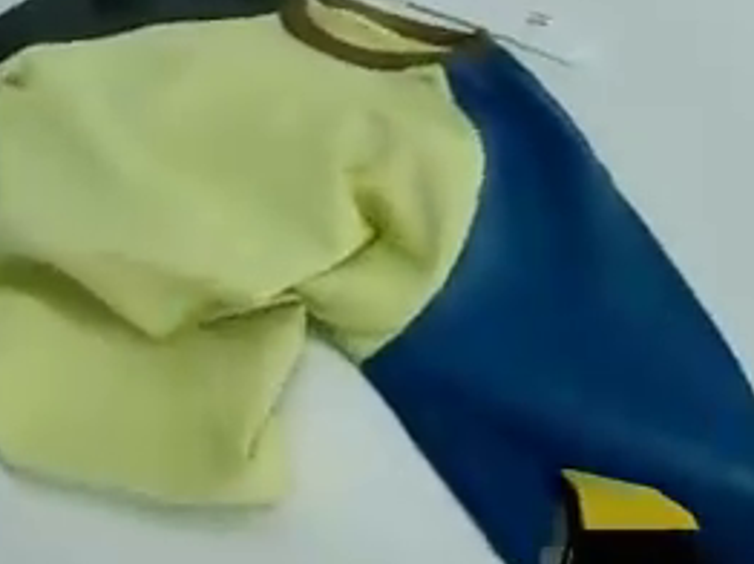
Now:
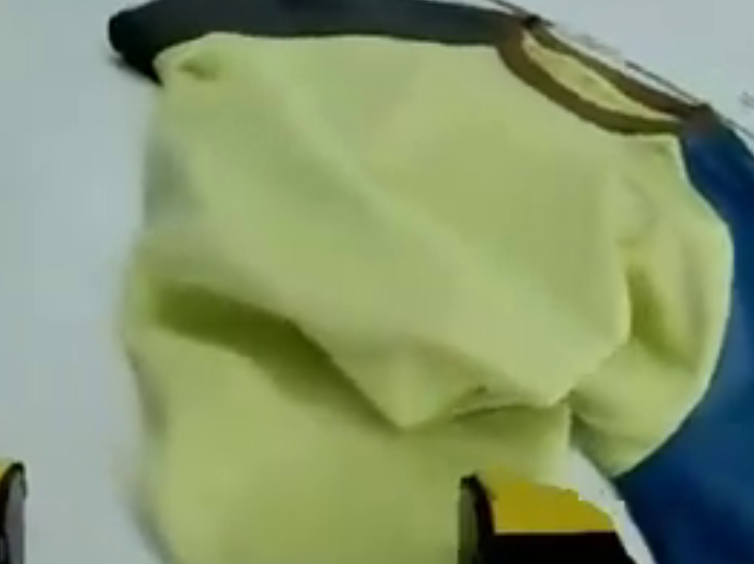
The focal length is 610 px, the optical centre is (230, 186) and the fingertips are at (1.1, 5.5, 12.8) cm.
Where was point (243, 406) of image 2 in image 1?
[47, 339]
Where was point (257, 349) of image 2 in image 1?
[55, 295]
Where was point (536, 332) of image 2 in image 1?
[266, 252]
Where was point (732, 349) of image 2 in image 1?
[478, 246]
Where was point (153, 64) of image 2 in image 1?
out of view
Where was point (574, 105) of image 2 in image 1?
[344, 52]
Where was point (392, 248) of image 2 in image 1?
[152, 203]
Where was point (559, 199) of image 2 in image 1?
[301, 140]
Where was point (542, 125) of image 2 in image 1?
[306, 76]
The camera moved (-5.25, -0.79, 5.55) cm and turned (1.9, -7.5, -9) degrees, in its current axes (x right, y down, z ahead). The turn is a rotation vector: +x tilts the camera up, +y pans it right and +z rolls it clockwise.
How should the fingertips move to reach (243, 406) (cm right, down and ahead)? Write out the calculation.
Match in image 1: (47, 339)
Lens distortion: too large to triangulate
Estimated depth ≈ 16.3 cm
Right of the camera ≈ 0.4 cm
Down from the camera ≈ 6.2 cm
Offset = (right, down, depth) − fingertips = (0.4, 6.2, 16.3) − (1.1, 5.5, 12.8) = (-0.7, 0.7, 3.5) cm
Between the fingers? no
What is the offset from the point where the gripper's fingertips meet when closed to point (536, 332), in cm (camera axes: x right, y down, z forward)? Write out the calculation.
Match in image 1: (266, 252)
Lens distortion: too large to triangulate
Estimated depth ≈ 15.8 cm
Right of the camera ≈ 8.9 cm
Down from the camera ≈ 4.2 cm
Offset = (right, down, depth) − fingertips = (8.9, 4.2, 15.8) − (1.1, 5.5, 12.8) = (7.8, -1.3, 3.0) cm
Between the fingers? no
